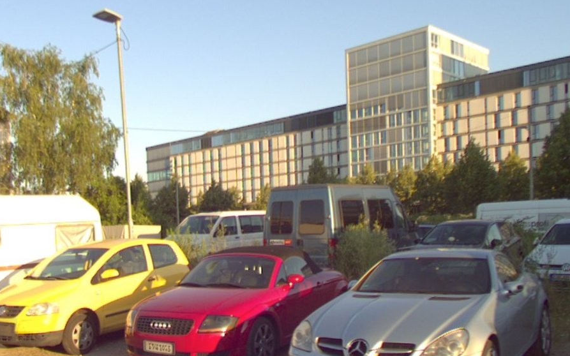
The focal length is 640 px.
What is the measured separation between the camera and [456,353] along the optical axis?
5.33m

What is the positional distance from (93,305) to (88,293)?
0.18 m

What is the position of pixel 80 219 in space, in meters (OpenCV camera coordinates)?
(-4.07, 0.78, 12.31)

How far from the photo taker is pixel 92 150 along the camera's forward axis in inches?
1199

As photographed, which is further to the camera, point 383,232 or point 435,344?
point 383,232

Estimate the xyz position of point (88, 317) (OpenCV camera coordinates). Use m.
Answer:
(-2.71, 1.86, 8.41)

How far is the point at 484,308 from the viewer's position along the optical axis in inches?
225

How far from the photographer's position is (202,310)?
22.6 feet

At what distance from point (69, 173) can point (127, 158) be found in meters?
18.9

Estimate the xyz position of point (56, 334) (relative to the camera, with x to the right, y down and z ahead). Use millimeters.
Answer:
(-3019, 2004, 7975)

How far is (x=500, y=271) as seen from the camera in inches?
290

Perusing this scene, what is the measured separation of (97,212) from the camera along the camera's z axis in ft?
41.7

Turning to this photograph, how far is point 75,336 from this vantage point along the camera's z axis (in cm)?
818

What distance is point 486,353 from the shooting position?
5.16 m

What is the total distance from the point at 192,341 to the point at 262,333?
83 centimetres

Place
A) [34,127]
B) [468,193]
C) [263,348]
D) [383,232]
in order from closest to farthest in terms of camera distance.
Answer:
[263,348] → [383,232] → [34,127] → [468,193]

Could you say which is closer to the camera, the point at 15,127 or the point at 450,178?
the point at 15,127

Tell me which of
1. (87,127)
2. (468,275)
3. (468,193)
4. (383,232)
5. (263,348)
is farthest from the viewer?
(468,193)

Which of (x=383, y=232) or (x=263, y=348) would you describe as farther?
(x=383, y=232)

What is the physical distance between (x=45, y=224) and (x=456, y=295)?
26.8ft

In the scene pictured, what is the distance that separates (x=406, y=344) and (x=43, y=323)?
4852 mm

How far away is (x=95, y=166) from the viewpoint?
115 feet

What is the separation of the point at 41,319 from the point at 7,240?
3599 millimetres
